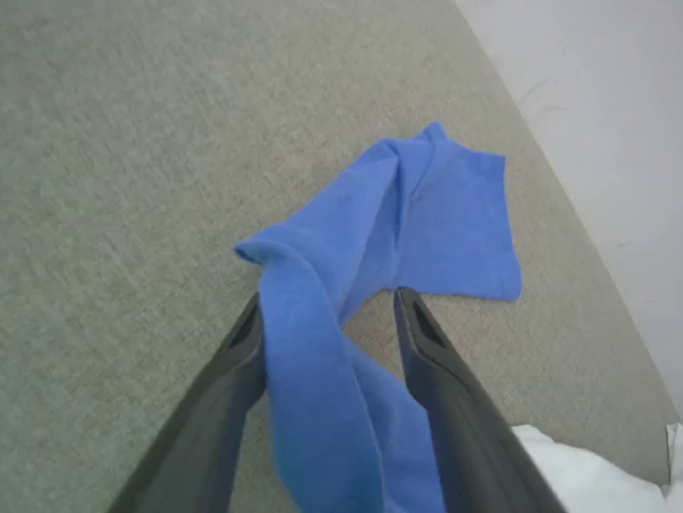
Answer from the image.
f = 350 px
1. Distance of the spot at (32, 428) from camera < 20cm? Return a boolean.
true
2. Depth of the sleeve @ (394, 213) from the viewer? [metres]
0.194m
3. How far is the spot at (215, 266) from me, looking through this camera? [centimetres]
15.2cm
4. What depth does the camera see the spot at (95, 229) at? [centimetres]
13.5cm
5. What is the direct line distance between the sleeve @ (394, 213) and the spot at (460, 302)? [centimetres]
6.8cm
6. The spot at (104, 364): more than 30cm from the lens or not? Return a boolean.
false
